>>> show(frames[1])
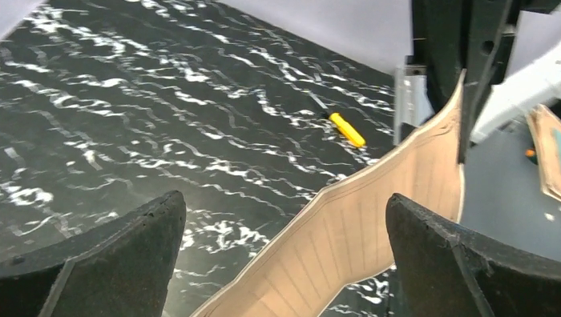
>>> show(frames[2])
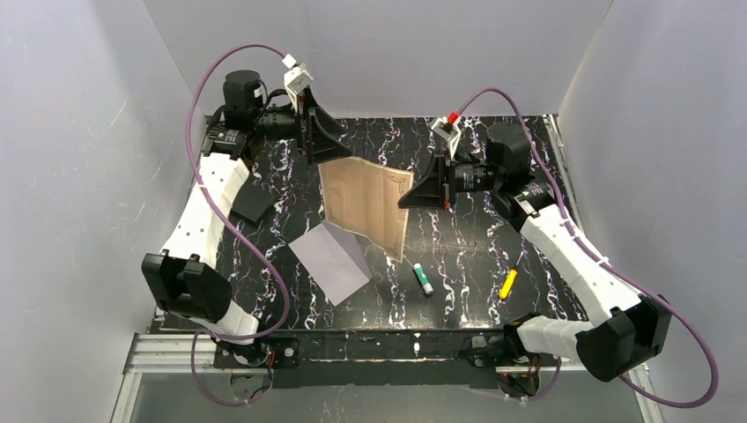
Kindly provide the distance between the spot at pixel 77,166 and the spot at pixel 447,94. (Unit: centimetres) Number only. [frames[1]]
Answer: 47.5
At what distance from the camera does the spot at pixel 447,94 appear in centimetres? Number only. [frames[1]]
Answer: 24.2
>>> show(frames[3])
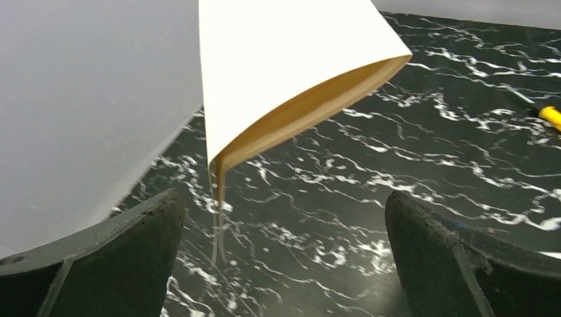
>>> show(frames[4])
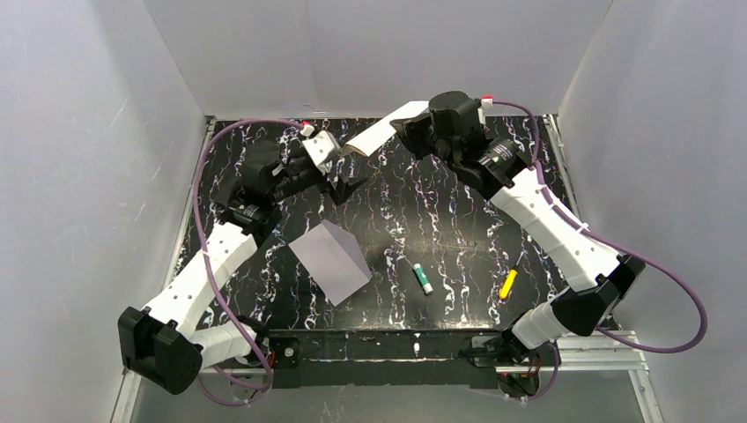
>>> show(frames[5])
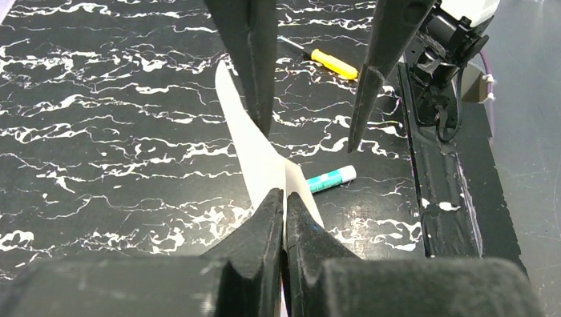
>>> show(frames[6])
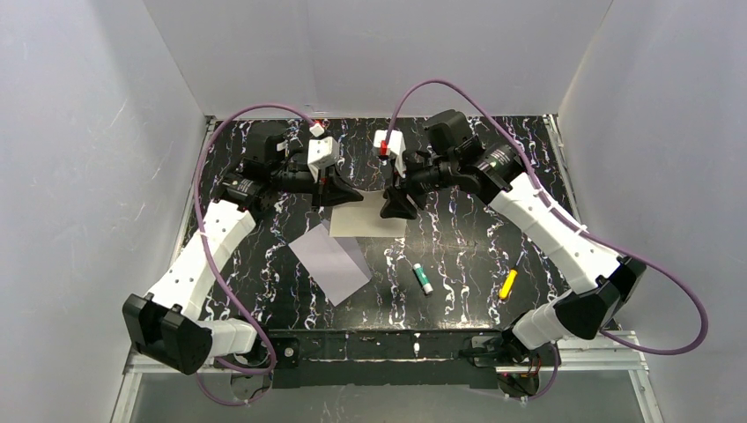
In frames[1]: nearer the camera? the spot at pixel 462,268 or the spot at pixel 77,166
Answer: spot at pixel 462,268
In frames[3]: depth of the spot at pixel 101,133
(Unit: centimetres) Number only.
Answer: 56.7
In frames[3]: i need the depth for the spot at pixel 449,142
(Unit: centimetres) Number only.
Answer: 50.7
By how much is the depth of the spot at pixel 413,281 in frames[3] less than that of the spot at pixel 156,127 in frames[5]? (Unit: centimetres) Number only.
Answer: 40.9
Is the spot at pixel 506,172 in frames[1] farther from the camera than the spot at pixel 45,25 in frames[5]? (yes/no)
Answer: Yes
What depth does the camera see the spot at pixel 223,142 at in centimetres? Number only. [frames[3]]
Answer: 9.6
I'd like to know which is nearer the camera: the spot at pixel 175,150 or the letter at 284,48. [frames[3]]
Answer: letter at 284,48
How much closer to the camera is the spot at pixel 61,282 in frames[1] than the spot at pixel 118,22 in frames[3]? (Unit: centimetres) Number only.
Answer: 46.8
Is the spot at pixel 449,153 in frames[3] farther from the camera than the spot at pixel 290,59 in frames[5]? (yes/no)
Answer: No
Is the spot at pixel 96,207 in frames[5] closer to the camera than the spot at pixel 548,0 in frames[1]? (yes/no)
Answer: No
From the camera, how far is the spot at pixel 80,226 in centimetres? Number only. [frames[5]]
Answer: 45.1
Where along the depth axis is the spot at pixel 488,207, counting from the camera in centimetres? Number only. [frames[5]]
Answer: 46.5
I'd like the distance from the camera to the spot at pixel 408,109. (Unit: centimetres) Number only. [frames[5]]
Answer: 54.0
